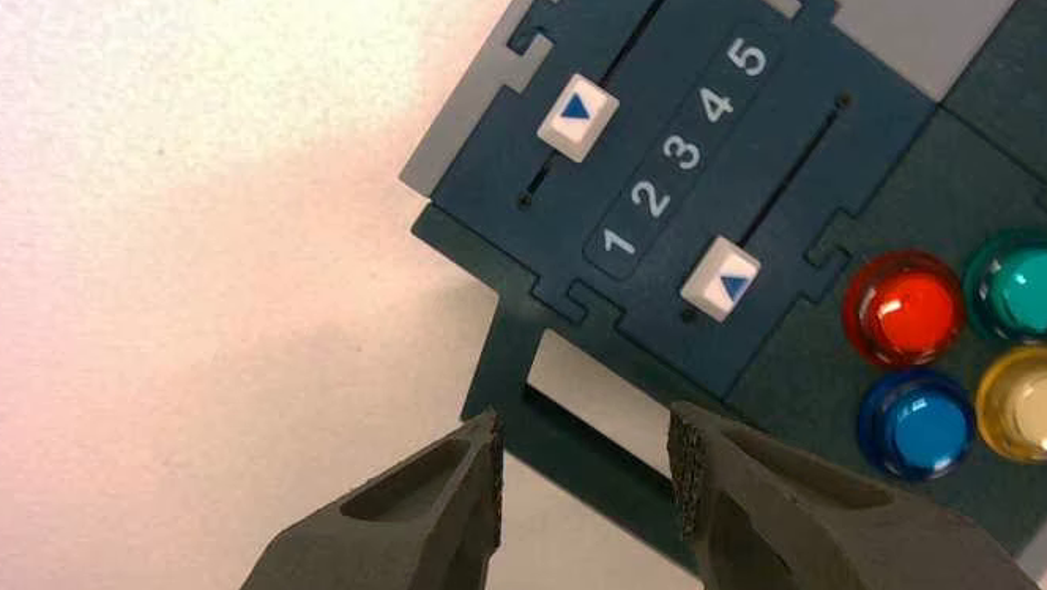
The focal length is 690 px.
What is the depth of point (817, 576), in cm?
7.9
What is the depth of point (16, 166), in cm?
24.3
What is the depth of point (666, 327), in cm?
19.7
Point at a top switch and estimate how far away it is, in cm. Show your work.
Position in the image: (579, 117)
Opposite edges: (558, 149), (598, 85)
Span in the image = sqrt((598 - 558)^2 + (149 - 85)^2) = 75 px
Real span ≈ 2.1 cm
Distance from the camera = focal length * real span / span in the image = 690 * 2.1 / 75 = 19.3 cm
